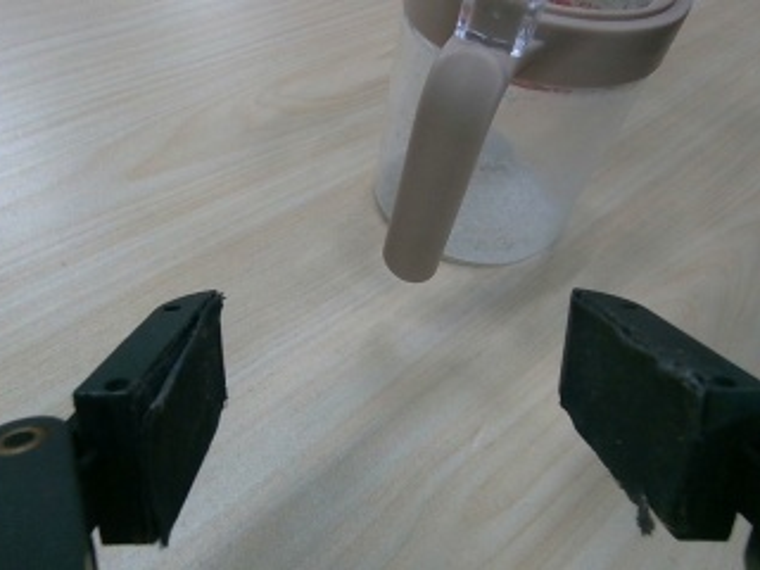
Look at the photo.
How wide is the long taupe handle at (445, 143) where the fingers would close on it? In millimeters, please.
The long taupe handle at (445, 143): about 16 mm.
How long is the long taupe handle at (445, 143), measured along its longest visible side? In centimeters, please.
Roughly 6.7 cm.
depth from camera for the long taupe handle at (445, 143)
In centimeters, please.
It's 12.2 cm away.
